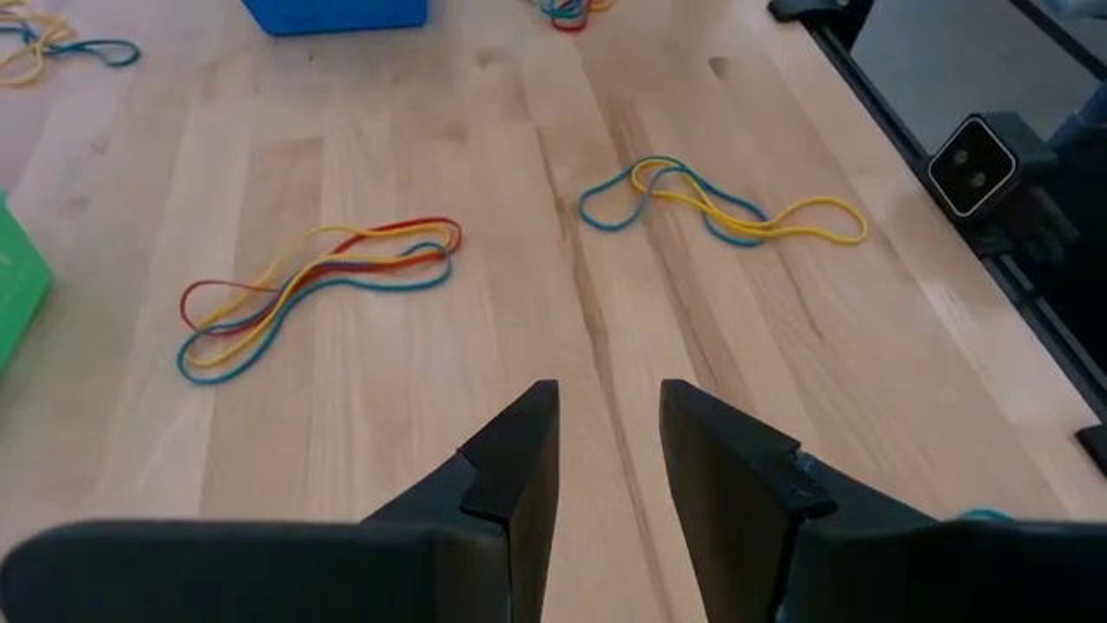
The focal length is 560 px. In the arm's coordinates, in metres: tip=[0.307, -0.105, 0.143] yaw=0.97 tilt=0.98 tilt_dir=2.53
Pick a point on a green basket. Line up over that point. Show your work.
Green basket: at (25, 274)
Spot straight below the gripper: (575, 576)
Offset right in the image: about -0.285 m
Offset up in the image: about 0.137 m
Image right, in the arm's axes = (cos(yaw), sin(yaw)) = (cos(0.97), sin(0.97)) = (0.565, 0.825)
Image up, in the arm's axes = (-sin(yaw), cos(yaw)) = (-0.825, 0.565)
Move = offset right * image right + offset up * image up = -0.285 * (0.565, 0.825) + 0.137 * (-0.825, 0.565) = (-0.274, -0.158) m
Target = tip + move = (0.307, -0.105) + (-0.274, -0.158) = (0.033, -0.263) m
Distance to move = sqrt((-0.274)^2 + (-0.158)^2) = 0.316 m
Lined up before the move (within 0.02 m)? 0.316 >= 0.02, so no
